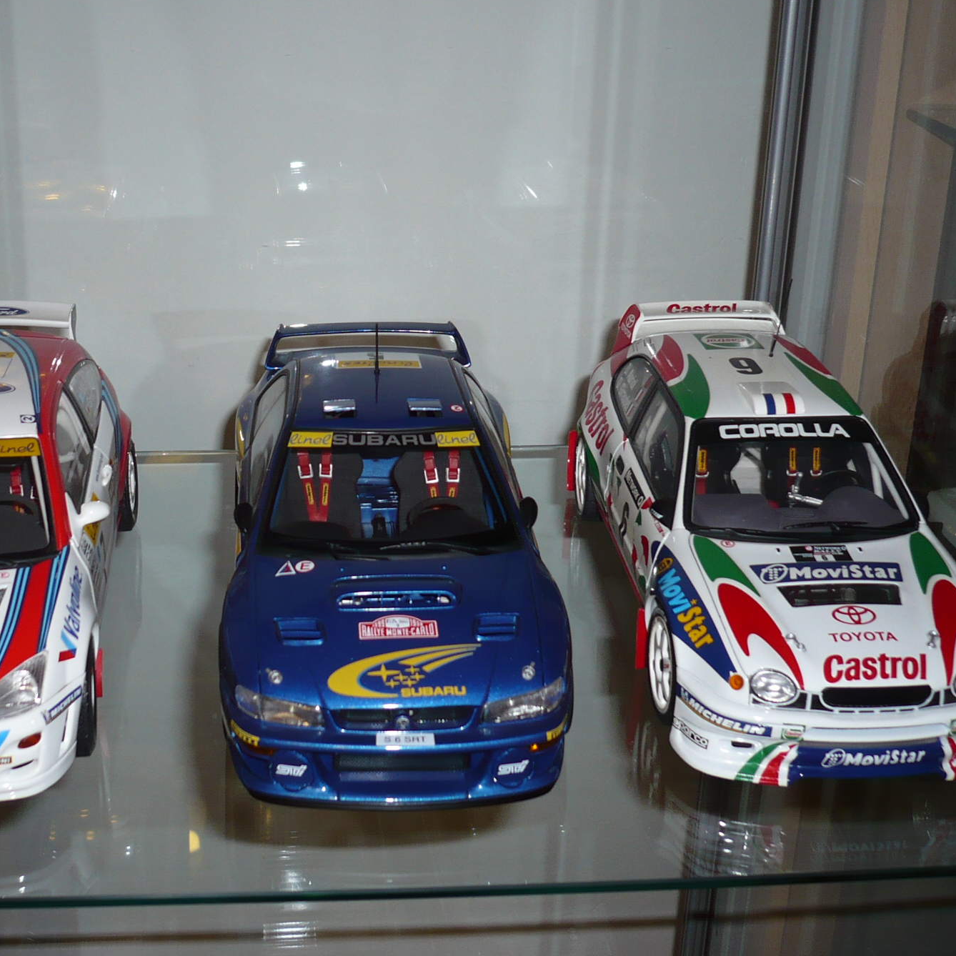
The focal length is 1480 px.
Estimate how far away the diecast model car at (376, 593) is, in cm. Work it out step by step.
Edges: (394, 321), (394, 807)
Physical span ≈ 16.1 cm
Span in the image = 807 - 321 = 486 px
Depth = focal length × physical span / span in the image = 1480 × 16.1 / 486 = 49.0 cm
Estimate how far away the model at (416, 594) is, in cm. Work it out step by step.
Edges: (395, 322), (395, 809)
Physical span ≈ 16.1 cm
Span in the image = 809 - 322 = 487 px
Depth = focal length × physical span / span in the image = 1480 × 16.1 / 487 = 48.9 cm
